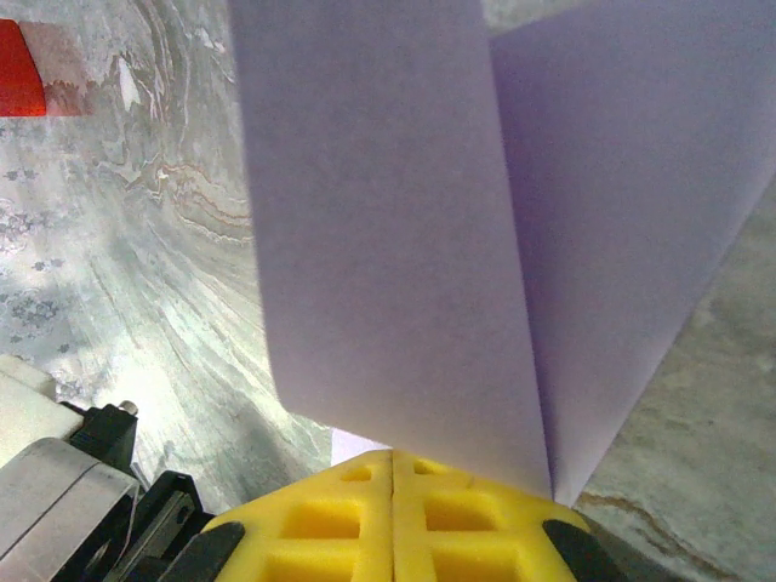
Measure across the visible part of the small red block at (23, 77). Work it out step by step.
Actual size ≈ 5.3 cm
Edge pixels: (23, 35), (23, 115)
Size in the image = 115 − 35 = 80 px
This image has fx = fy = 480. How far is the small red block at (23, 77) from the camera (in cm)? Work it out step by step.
Depth = focal length × actual size ÷ size in the image = 480 × 5.3 ÷ 80 = 31.8 cm
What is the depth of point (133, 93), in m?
0.168
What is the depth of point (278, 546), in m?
0.059
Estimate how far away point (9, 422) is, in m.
0.104
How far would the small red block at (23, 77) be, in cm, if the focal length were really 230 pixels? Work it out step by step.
Depth = focal length × actual size ÷ size in the image = 230 × 5.3 ÷ 80 = 15.2 cm
